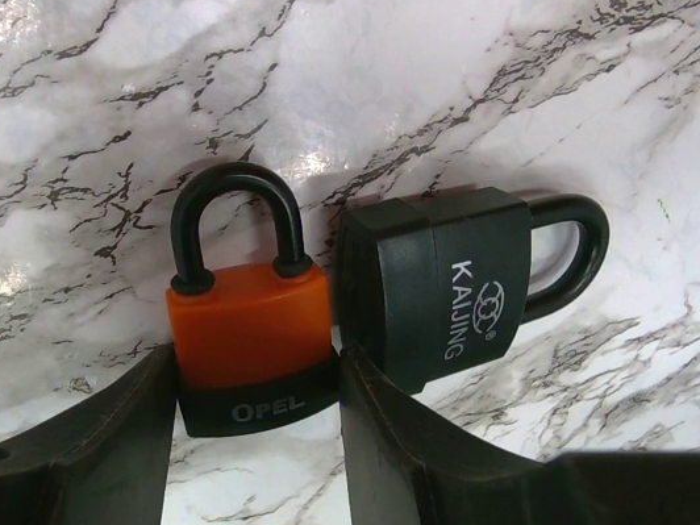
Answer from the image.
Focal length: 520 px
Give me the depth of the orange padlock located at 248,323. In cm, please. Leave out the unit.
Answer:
13.1
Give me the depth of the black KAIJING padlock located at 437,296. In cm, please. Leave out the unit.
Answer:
13.2
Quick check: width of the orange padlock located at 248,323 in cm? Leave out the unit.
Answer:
4.1
